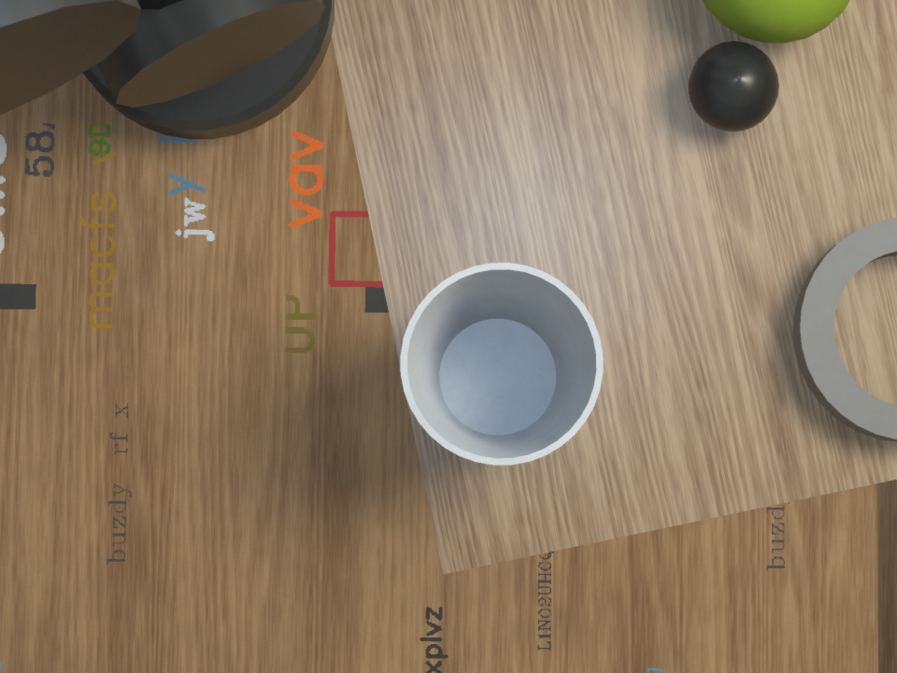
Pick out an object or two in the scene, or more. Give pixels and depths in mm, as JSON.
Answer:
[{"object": "ball", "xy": [733, 86], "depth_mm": 1102}]

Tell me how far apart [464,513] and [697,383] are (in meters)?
0.131

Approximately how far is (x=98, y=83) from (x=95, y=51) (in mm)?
370

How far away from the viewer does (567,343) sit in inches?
42.74

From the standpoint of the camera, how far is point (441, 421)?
3.516ft

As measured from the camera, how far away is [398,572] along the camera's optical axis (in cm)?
112.9

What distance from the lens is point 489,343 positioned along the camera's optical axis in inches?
44.59

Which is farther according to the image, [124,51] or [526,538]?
[526,538]

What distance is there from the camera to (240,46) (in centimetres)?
101.5

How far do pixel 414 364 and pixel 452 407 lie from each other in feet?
0.281

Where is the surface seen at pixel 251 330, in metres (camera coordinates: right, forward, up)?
(-0.097, 1.138, 0.003)

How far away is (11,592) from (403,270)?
9.77 inches

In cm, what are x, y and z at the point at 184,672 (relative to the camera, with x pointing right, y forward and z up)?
(-12.9, 112.6, -16.4)

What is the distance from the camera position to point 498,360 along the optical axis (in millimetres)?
1132

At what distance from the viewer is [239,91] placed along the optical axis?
3.645 feet

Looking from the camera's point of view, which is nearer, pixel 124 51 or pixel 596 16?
pixel 124 51

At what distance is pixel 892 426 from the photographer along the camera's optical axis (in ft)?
3.638
